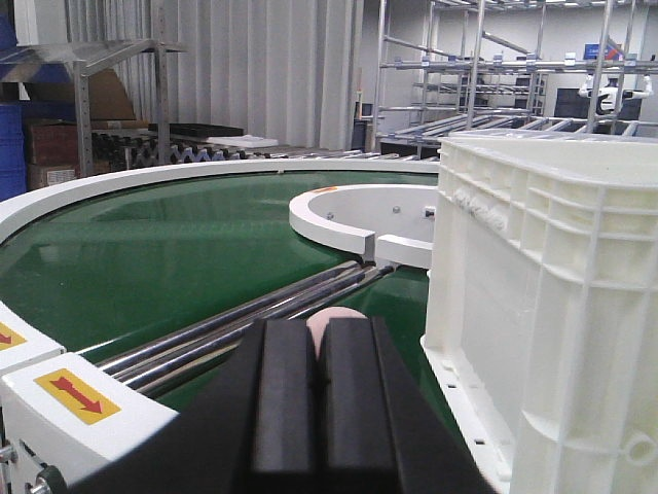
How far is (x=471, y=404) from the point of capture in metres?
0.435

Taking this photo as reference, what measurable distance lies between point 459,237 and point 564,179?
22.4cm

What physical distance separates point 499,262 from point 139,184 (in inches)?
43.86

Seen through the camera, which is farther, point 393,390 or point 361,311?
point 361,311

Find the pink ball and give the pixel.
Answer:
[331,313]

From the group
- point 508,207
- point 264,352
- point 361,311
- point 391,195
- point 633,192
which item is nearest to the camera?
point 264,352

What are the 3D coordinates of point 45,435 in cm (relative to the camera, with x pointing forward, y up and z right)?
(36.1, -14.8, -18.6)

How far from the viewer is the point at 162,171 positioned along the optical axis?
138.9 cm

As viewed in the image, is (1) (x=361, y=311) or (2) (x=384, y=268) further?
(2) (x=384, y=268)

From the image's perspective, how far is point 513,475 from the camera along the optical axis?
0.306 metres

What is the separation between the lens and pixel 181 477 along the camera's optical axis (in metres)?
0.066

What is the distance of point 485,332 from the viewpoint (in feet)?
1.399

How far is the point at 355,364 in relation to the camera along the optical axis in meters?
0.097

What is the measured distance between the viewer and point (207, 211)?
1.128 meters

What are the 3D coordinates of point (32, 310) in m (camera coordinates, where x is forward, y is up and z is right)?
(0.616, -0.102, -0.334)

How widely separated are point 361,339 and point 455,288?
415 mm

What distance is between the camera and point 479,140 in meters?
0.483

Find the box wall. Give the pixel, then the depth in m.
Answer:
[546, 309], 0.276 m

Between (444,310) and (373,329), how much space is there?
42.9cm
